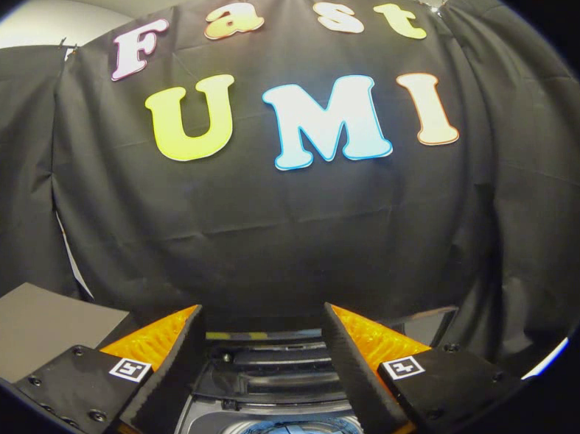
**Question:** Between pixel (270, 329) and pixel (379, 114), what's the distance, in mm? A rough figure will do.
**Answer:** 898mm

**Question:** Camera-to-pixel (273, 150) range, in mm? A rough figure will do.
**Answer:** 683mm

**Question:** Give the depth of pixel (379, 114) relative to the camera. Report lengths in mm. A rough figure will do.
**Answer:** 641mm

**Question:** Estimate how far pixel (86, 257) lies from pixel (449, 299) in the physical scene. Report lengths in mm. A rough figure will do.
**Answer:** 1456mm

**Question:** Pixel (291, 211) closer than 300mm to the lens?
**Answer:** No

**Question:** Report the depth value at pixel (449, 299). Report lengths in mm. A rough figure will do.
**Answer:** 778mm

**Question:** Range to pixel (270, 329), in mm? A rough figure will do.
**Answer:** 773mm

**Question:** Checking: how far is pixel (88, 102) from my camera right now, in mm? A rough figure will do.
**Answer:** 588mm

